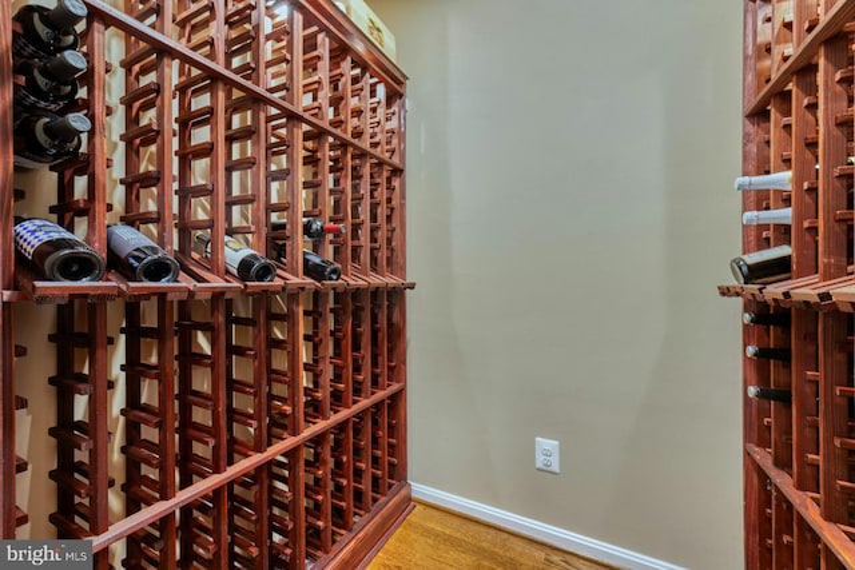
Side to side, the width of the wine bottle @ (56, 251) is about 6.8 cm.
